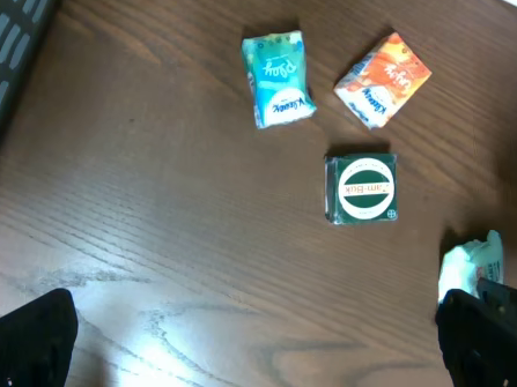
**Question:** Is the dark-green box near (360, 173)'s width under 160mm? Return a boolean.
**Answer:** true

